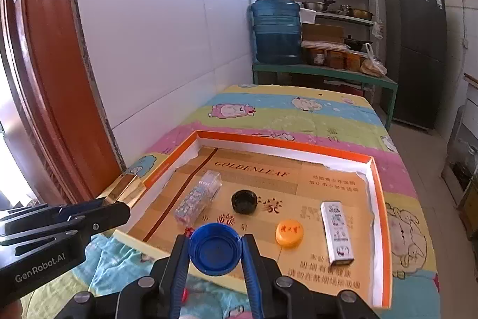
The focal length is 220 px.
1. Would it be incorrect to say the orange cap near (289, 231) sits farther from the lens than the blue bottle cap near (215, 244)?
No
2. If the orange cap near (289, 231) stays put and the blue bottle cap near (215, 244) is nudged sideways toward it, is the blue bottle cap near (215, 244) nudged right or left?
Right
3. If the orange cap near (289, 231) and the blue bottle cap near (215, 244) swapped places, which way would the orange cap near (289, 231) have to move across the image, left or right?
Left
